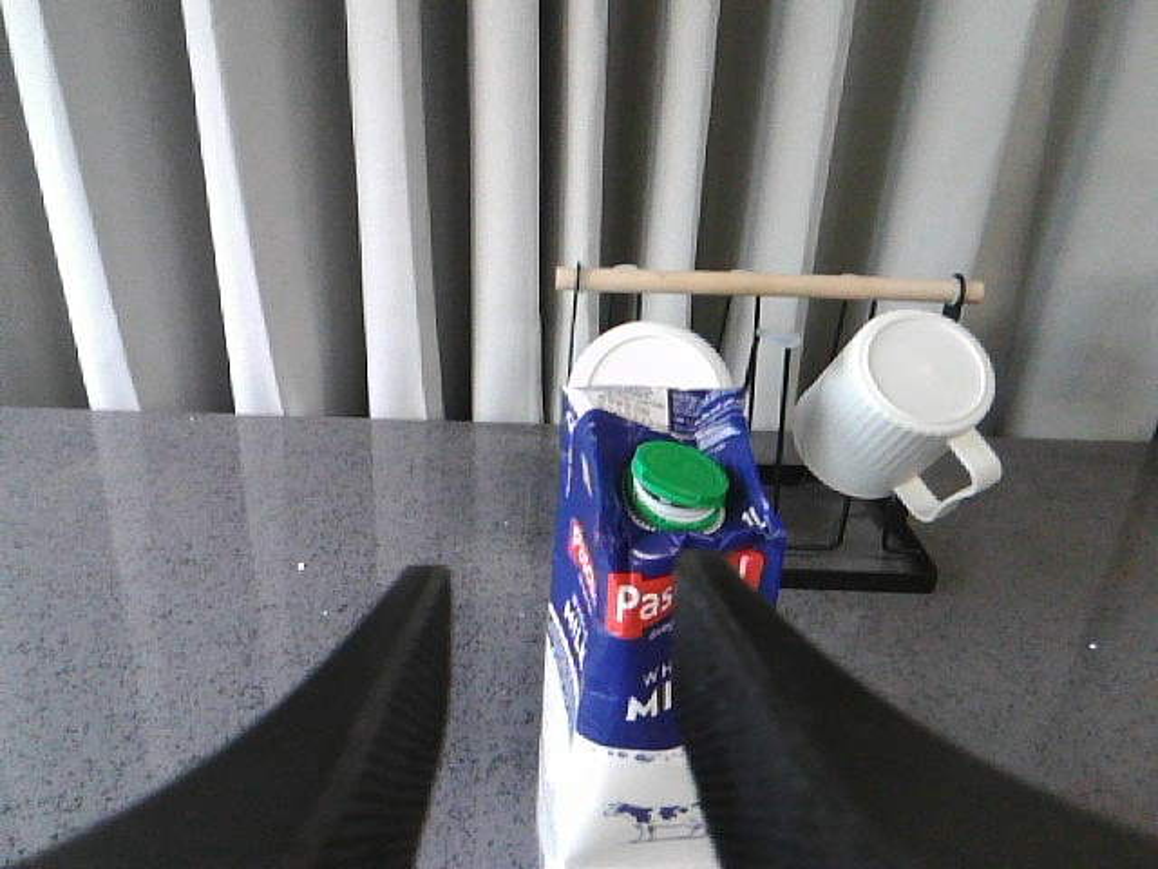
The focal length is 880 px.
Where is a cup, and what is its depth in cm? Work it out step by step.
Location: (901, 397)
Edges: (851, 495), (980, 345)
Apparent size = √((980 − 851)² + (495 − 345)²) = 198 px
Physical size ≈ 11.2 cm
Depth = focal length × physical size ÷ apparent size = 880 × 11.2 ÷ 198 = 49.8 cm
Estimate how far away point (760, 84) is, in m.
0.634
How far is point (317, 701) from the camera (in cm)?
8.0
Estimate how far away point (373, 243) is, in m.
0.649
